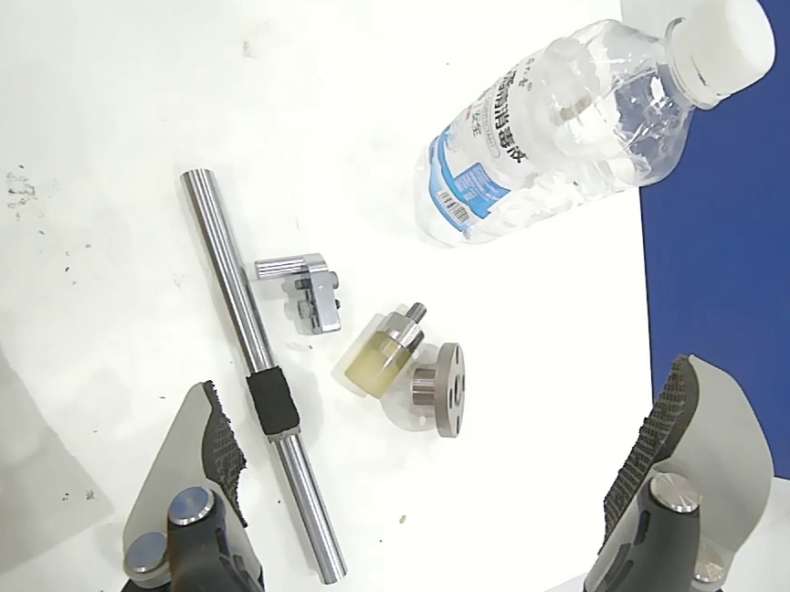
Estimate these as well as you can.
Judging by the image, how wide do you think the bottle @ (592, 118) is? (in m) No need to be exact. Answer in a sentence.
In reality, the bottle @ (592, 118) is 0.06 metres wide.
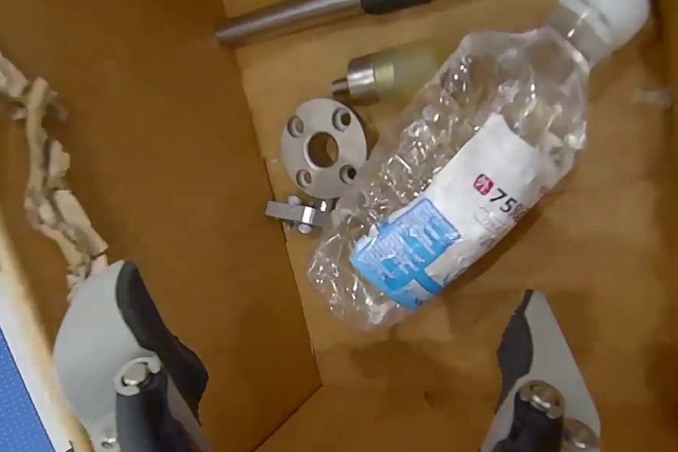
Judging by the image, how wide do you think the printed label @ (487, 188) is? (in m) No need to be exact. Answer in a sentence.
In reality, the printed label @ (487, 188) is 0.04 metres wide.
